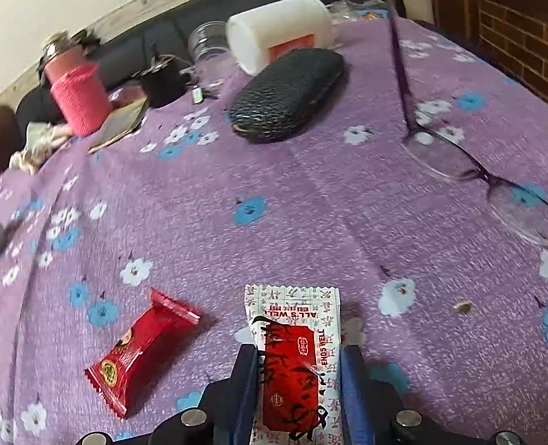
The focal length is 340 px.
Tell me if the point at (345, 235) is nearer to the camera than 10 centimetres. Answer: no
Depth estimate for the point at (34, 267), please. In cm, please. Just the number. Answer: 25.3
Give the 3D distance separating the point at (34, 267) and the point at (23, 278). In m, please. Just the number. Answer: 0.018
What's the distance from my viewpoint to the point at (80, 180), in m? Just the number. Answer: 0.344
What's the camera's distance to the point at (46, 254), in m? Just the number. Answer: 0.260
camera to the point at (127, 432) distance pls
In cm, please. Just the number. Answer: 13.0
